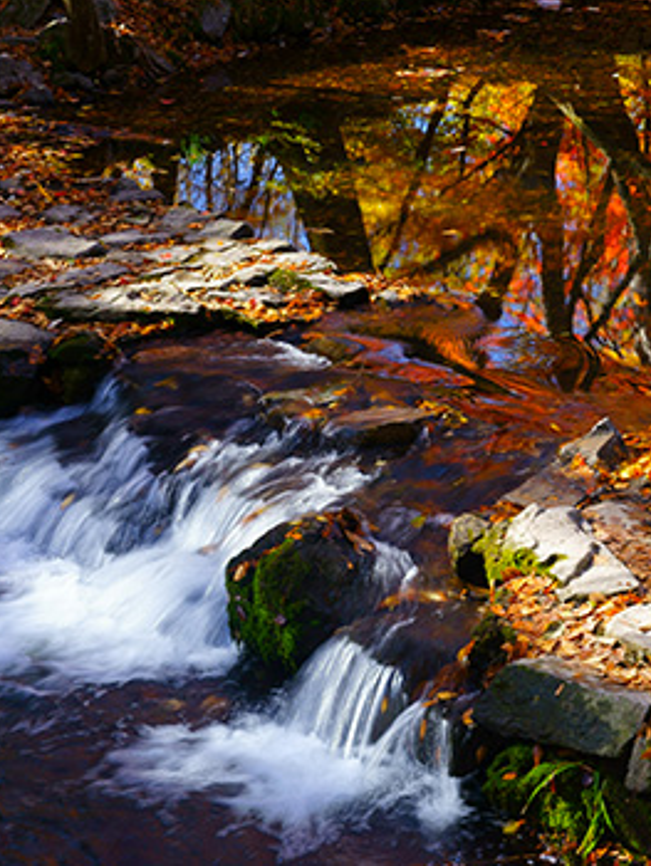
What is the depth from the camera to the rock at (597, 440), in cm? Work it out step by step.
Edge pixels: (563, 461), (615, 426)
True span across the line of sight: about 33.0 cm
Apparent span = sqrt((615 - 563)^2 + (461 - 426)^2) = 63 px
Focal length: about 1100 px
Depth = focal length * true span / apparent span = 1100 * 33.0 / 63 = 576.2 cm
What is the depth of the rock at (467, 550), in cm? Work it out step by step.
Edge pixels: (468, 513), (466, 584)
True span across the line of sight: about 33.4 cm
Apparent span = sqrt((468 - 466)^2 + (584 - 513)^2) = 71 px
Depth = focal length * true span / apparent span = 1100 * 33.4 / 71 = 517.5 cm
